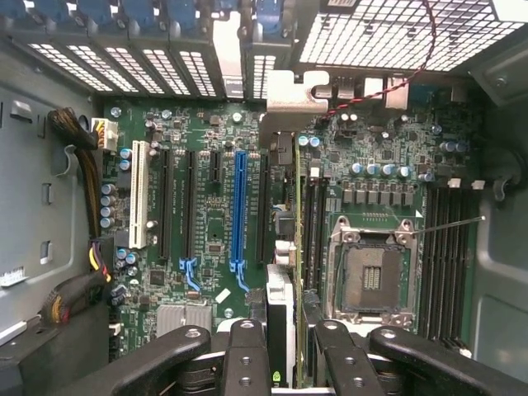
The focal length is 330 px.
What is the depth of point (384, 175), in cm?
27.1
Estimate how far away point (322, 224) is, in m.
0.272
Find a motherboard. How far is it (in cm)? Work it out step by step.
Position in the image: (200, 201)
Opposite edges: (103, 228), (427, 215)
Size in pixels = √((427 − 103)² + (228 − 215)²) = 324 px
True size ≈ 27.5 cm
Distance = focal length × true size ÷ size in pixels = 330 × 27.5 ÷ 324 = 28.0 cm
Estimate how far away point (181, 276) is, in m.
0.273
